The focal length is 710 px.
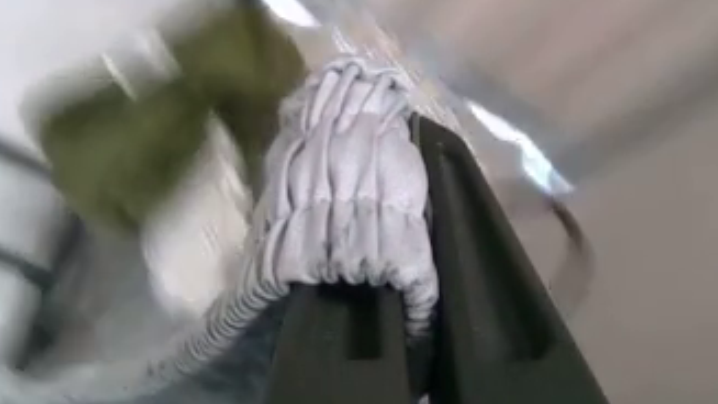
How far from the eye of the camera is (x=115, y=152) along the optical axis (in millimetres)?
540

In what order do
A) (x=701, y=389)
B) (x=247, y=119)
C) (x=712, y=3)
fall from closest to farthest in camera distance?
(x=247, y=119)
(x=701, y=389)
(x=712, y=3)

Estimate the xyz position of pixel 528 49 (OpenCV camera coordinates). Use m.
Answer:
(0.355, -0.323, 1.488)

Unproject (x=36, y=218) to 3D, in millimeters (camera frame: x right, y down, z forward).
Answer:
(-417, 21, 901)

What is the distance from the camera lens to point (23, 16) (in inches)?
40.89

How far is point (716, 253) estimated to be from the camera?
1189 mm

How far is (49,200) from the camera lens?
0.924 m

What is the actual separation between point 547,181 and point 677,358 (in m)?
0.479

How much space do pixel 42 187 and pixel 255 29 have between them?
0.580 m

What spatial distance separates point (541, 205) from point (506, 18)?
394mm

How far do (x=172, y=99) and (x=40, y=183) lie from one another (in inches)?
20.45

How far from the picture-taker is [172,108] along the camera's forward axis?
506 mm

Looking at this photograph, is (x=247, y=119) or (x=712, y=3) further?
(x=712, y=3)

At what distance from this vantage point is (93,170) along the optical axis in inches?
22.06

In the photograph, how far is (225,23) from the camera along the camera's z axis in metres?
0.469

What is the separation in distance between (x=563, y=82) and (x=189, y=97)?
3.977 feet

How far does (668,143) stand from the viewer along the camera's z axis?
1.346m

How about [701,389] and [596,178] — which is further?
[596,178]

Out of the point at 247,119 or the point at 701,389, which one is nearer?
the point at 247,119

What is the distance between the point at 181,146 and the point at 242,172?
0.053 m

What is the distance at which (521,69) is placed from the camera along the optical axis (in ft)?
5.018

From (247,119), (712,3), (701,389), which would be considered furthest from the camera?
(712,3)

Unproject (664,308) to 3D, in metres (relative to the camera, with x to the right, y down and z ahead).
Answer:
(0.511, 0.177, 1.216)
